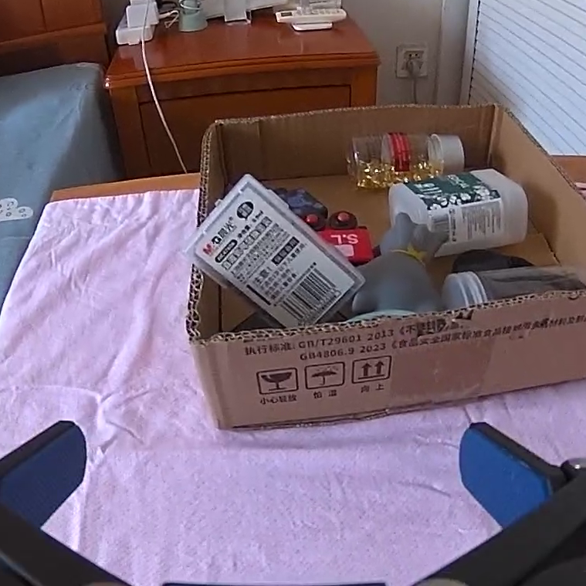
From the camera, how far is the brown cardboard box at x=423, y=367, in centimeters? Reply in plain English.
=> The camera is separated from the brown cardboard box at x=423, y=367 by 29.3 centimeters.
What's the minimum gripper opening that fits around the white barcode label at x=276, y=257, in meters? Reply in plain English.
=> The real-world width of the white barcode label at x=276, y=257 is close to 0.051 meters.
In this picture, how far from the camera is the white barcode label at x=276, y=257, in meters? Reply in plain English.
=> The white barcode label at x=276, y=257 has a depth from the camera of 0.306 meters.
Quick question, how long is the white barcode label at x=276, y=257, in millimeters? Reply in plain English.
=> The longest side of the white barcode label at x=276, y=257 is approximately 86 millimeters.
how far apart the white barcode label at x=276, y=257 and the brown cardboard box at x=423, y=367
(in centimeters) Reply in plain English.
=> The brown cardboard box at x=423, y=367 lies at a distance from the white barcode label at x=276, y=257 of about 9.7 centimeters.
